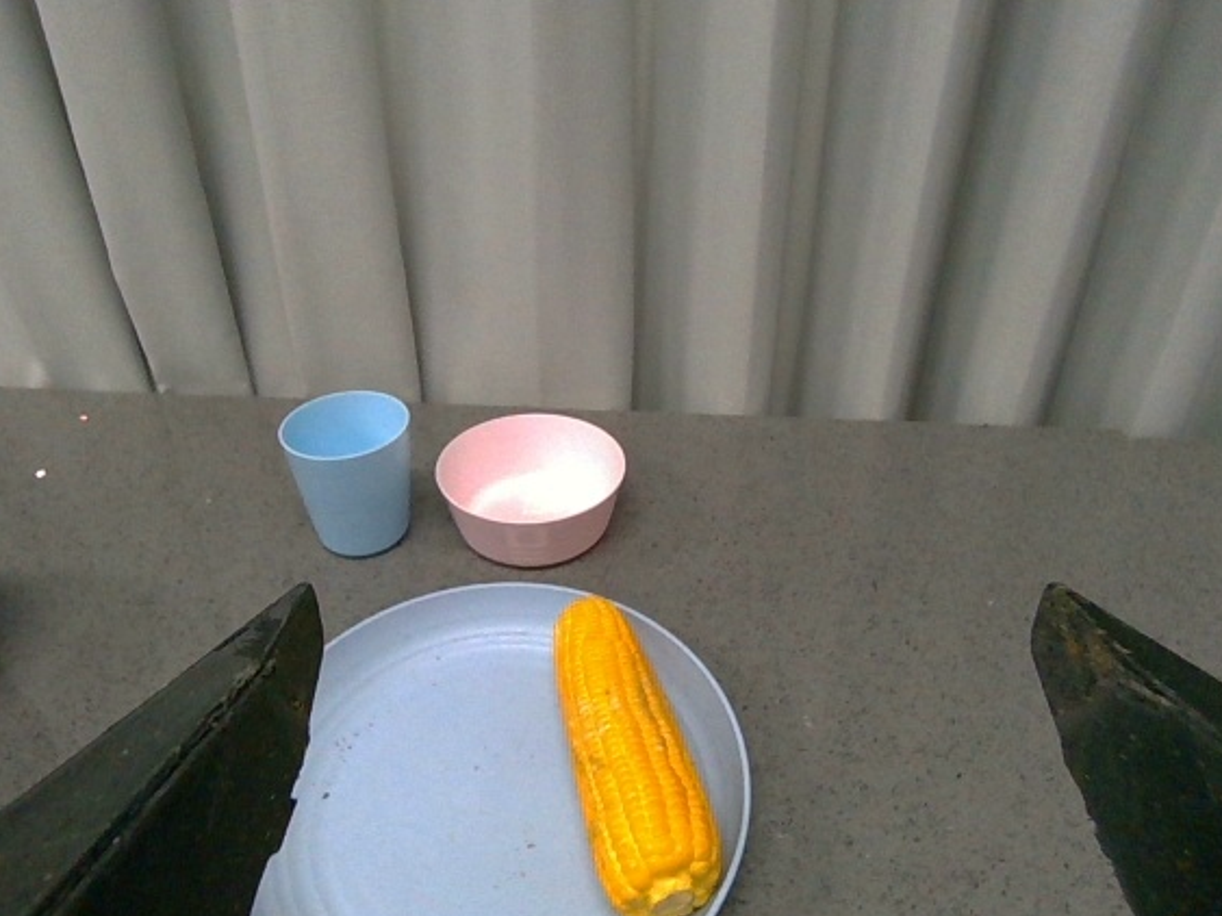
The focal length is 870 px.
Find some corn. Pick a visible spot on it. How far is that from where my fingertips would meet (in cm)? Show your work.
Where the fingertips would meet: at (657, 606), depth ≈ 10.0 cm
Corn: at (647, 815), depth ≈ 33.4 cm
Forward = object depth - fingertip depth = 33.4 - 10.0 = 23.4 cm
Right of the fingertips ≈ 1.5 cm
Down from the fingertips ≈ 13.4 cm
Straight-line distance = √(forward² + right² + down²) = √(23.4² + 1.5² + 13.4²) = 27.0 cm
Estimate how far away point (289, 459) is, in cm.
50.0
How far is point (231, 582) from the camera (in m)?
0.524
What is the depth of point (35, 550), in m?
0.554
